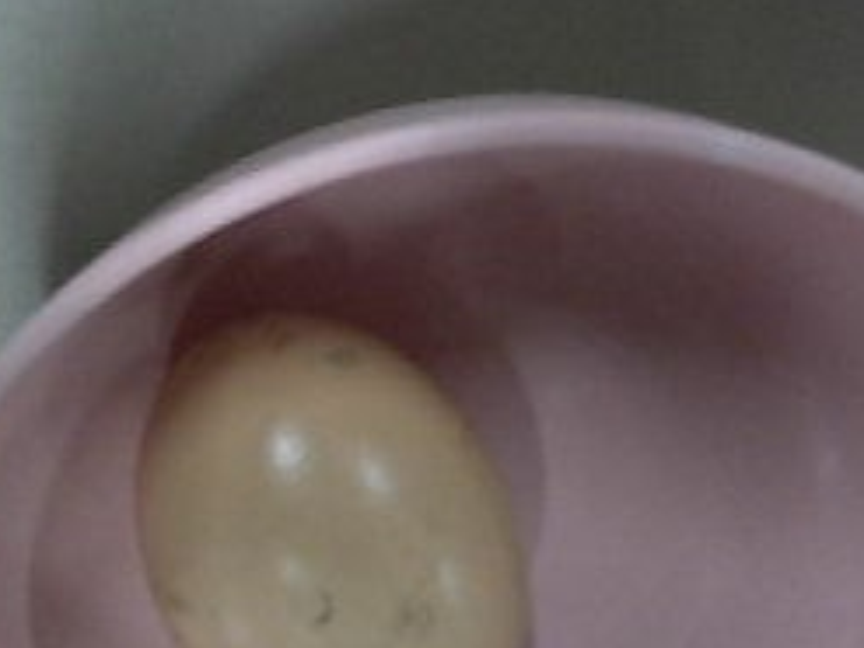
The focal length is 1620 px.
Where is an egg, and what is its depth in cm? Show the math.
Location: (330, 551)
Endpoints: (176, 639), (485, 453)
Size in the image = sqrt((485 - 176)^2 + (639 - 453)^2) = 361 px
True size: about 4.1 cm
Distance = focal length * true size / size in the image = 1620 * 4.1 / 361 = 18.4 cm
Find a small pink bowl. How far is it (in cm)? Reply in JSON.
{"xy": [837, 492], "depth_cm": 19.9}
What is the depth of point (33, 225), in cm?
20.4
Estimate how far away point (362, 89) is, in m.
0.200
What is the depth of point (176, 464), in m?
0.181
